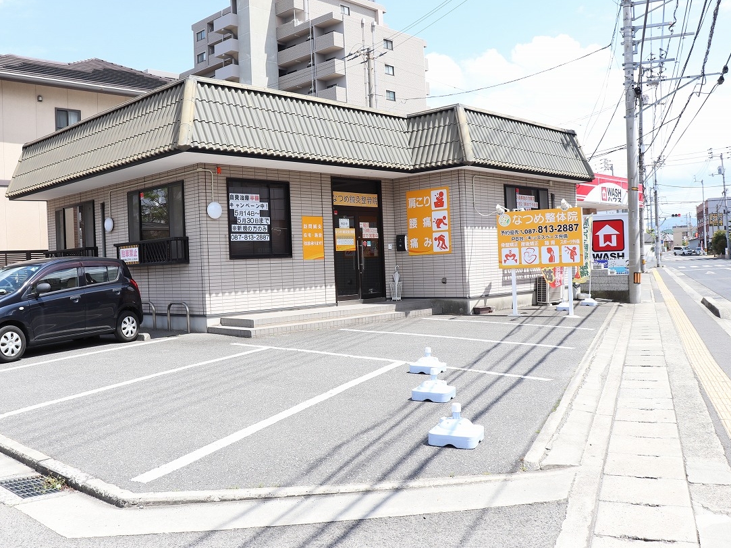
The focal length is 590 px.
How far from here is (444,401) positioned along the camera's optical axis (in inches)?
245

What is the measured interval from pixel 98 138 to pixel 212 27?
4317cm

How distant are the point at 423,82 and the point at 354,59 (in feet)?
29.4

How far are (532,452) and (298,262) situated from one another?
29.6 feet

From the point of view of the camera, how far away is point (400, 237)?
15.3 meters

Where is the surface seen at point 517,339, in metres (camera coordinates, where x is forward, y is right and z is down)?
(10.06, 2.58, 1.12)

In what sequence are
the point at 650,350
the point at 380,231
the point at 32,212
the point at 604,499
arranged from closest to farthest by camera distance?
the point at 604,499 → the point at 650,350 → the point at 380,231 → the point at 32,212

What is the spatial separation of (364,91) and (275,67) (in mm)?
7679

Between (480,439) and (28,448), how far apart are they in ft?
12.8

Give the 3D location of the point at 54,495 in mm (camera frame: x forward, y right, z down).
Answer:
(4200, -2244, 1594)

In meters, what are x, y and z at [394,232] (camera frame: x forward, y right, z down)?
(15.40, 0.76, -1.09)

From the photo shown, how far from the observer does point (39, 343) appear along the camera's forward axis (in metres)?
9.75

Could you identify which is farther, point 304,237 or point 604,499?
point 304,237

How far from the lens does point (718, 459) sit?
4649 mm

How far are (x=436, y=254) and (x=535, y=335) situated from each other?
447cm

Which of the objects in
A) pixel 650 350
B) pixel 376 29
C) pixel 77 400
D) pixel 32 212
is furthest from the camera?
pixel 376 29

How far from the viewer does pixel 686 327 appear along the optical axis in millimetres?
12399

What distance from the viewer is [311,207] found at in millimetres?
13376

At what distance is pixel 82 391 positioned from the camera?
707 centimetres

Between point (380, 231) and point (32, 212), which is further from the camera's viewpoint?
point (32, 212)

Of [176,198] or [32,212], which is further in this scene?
[32,212]

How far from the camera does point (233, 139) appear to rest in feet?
35.2

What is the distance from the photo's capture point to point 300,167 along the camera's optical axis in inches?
493
